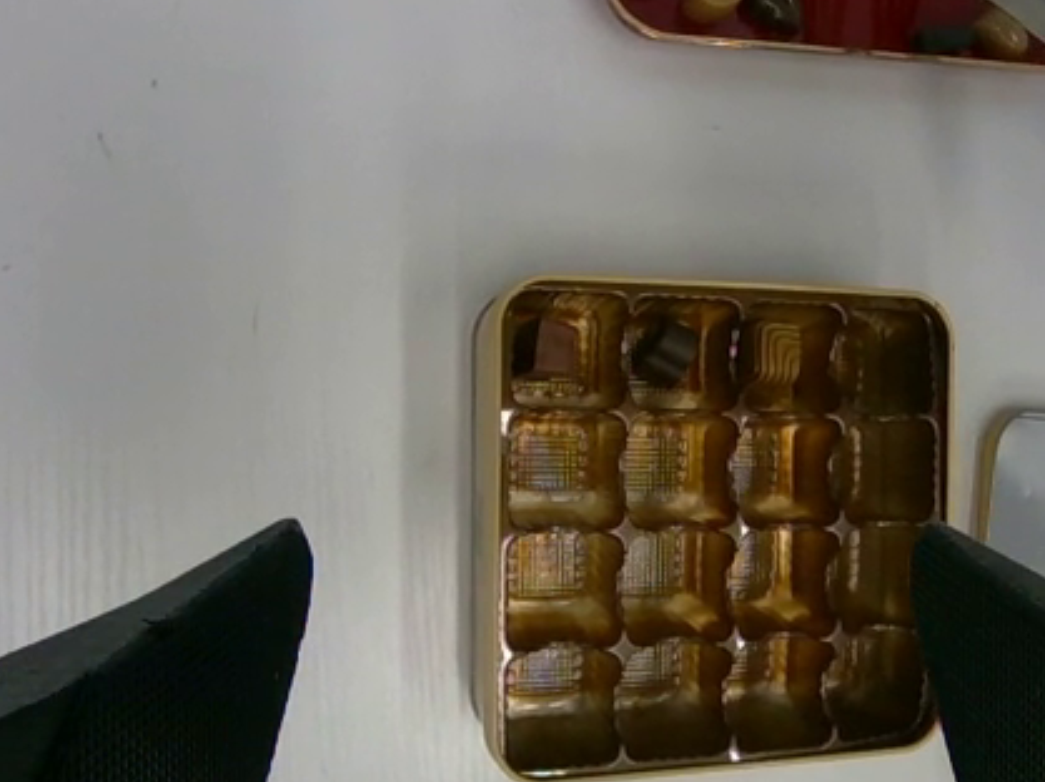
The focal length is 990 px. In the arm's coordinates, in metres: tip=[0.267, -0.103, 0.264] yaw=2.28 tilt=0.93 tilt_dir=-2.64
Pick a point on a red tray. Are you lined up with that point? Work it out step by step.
Red tray: at (865, 6)
Spot straight below the gripper: (450, 488)
Offset right in the picture ≈ 0.178 m
Offset up in the picture ≈ 0.211 m
Picture right, in the arm's axes = (cos(yaw), sin(yaw)) = (cos(2.28), sin(2.28)) = (-0.651, 0.759)
Picture up, in the arm's axes = (-sin(yaw), cos(yaw)) = (-0.759, -0.651)
Move = offset right * picture right + offset up * picture up = 0.178 * (-0.651, 0.759) + 0.211 * (-0.759, -0.651) = (-0.276, -0.002) m
New position = tip + move = (0.267, -0.103) + (-0.276, -0.002) = (-0.009, -0.105) m
Length of the move = sqrt((-0.276)^2 + (-0.002)^2) = 0.276 m
Lined up (within 0.02 m)? 0.276 >= 0.02, so no
